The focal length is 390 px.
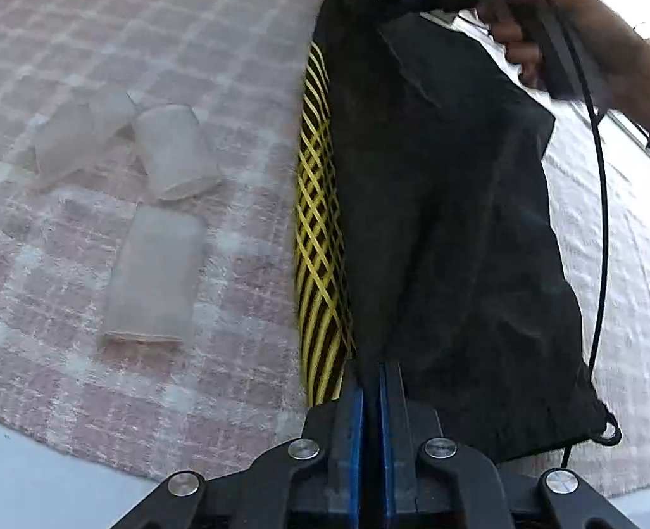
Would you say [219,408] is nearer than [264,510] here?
No

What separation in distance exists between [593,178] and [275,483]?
503 millimetres

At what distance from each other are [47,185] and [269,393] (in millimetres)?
148

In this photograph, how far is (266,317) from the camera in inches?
6.67

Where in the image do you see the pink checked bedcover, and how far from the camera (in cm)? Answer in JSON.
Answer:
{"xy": [95, 49], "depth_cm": 20.8}

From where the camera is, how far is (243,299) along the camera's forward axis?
0.555ft

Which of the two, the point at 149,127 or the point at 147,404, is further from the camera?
the point at 149,127

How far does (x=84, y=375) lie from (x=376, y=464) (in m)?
0.118

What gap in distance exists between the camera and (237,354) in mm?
157

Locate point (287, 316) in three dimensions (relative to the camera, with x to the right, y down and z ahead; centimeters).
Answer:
(-1.7, 2.3, 17.3)

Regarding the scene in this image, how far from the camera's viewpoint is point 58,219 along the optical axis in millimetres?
152

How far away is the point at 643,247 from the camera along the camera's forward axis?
1.259 ft

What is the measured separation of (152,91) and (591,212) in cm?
42.2

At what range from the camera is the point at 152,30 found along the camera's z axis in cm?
23.4

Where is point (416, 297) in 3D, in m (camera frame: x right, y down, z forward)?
(0.037, 0.014, 0.156)

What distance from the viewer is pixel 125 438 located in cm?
12.5

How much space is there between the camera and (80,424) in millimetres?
121

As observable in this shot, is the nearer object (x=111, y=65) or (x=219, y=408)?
(x=219, y=408)
